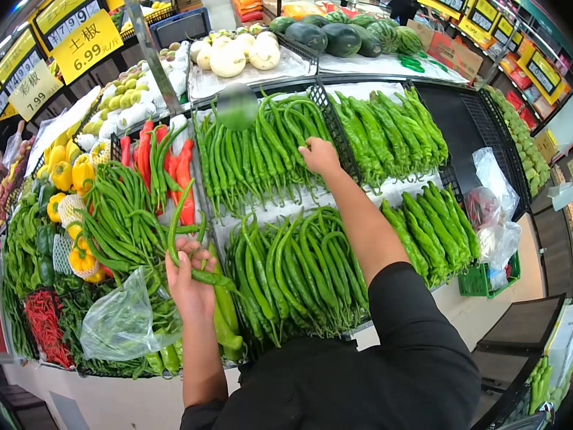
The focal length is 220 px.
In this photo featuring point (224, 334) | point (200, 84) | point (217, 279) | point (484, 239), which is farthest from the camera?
point (200, 84)

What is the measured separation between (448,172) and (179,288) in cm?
86.2

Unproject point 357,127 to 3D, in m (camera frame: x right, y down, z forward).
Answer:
(0.200, -0.246, 0.564)

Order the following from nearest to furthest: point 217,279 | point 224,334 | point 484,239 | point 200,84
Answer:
point 217,279
point 224,334
point 484,239
point 200,84

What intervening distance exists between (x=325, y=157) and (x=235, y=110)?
32.1cm

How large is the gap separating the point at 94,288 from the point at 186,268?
459 mm

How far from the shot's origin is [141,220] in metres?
0.483

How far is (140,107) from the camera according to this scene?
587 millimetres

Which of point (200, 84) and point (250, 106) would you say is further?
point (200, 84)

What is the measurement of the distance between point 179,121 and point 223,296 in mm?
529

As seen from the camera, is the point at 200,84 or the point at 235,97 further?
the point at 200,84

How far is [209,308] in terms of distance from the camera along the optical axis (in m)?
0.328

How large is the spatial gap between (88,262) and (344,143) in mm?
772

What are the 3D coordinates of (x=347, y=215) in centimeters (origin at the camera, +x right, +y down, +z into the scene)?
(11.3, 0.1, 39.8)

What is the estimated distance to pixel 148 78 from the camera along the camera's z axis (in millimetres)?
645

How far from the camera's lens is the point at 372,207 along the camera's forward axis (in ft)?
1.227

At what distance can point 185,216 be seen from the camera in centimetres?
55.0

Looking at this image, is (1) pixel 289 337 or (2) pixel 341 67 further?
(2) pixel 341 67

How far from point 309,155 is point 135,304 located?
0.508 m

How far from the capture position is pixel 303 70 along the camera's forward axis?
0.772 metres

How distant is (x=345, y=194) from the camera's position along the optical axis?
40.7 cm

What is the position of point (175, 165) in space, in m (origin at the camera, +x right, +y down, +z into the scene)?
(-0.307, -0.141, 0.546)

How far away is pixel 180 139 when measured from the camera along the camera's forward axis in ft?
1.930
